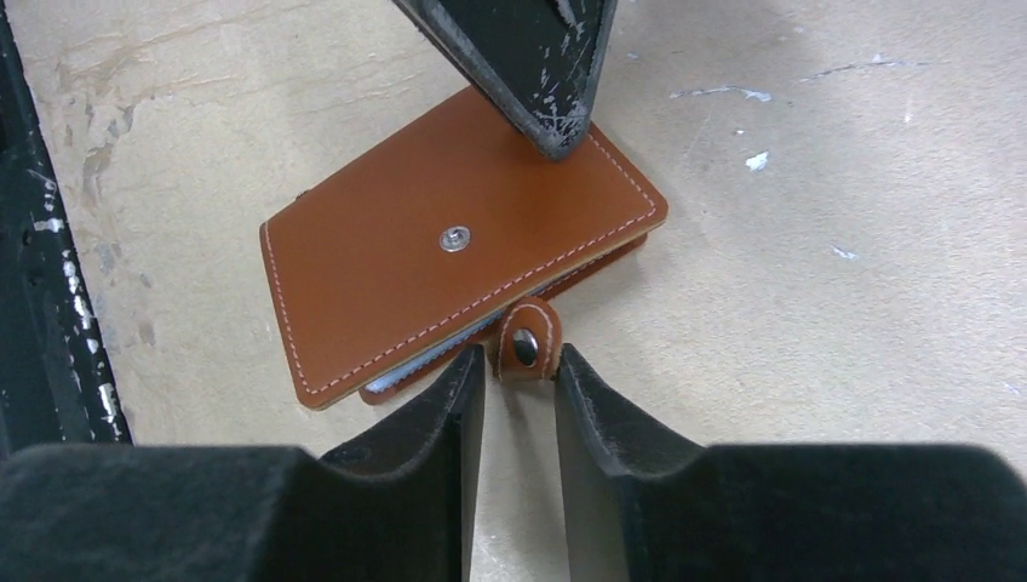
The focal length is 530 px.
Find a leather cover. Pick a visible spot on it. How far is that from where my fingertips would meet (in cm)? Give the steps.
Where the fingertips would meet: at (517, 353), depth ≈ 15.0 cm
Leather cover: at (376, 294), depth ≈ 14.6 cm
Forward = object depth - fingertip depth = 14.6 - 15.0 = -0.4 cm
Right of the fingertips ≈ -3.9 cm
Down from the fingertips ≈ -1.7 cm
Total distance = sqrt(forward^2 + right^2 + down^2) = sqrt((-0.4)^2 + (-3.9)^2 + (-1.7)^2) = 4.3 cm
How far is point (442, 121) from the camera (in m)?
0.162
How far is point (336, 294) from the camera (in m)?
0.148
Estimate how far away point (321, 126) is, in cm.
18.8
